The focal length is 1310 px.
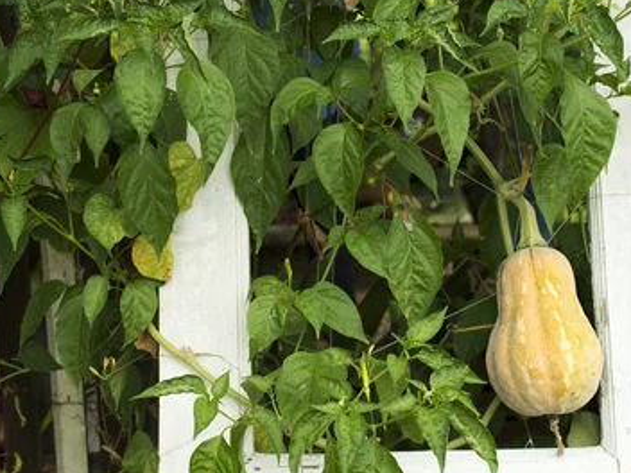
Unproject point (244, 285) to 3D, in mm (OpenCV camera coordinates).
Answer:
(-78, 54, 1444)

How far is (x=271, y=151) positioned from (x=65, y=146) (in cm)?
22

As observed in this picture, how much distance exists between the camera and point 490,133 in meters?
2.20

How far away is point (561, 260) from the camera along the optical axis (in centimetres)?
143

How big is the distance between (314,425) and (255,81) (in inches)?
14.6

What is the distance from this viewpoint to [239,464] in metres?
1.33

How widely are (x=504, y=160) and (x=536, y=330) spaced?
81cm

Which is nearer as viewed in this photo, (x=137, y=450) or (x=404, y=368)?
(x=404, y=368)

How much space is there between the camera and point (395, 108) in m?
1.32

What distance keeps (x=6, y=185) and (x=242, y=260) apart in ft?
0.88

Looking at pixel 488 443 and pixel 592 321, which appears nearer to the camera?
pixel 488 443

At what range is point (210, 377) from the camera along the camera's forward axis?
4.68ft

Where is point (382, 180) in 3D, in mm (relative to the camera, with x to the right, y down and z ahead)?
(77, -65, 1506)

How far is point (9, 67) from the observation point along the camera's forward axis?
4.72 feet

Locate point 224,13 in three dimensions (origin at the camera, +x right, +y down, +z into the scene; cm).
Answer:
(-9, -22, 131)

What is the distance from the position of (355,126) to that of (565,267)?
279 millimetres

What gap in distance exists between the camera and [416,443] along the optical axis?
1508mm

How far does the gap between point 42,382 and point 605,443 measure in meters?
0.99

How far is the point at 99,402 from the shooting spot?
191 centimetres

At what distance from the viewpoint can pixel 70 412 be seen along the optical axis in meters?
1.92
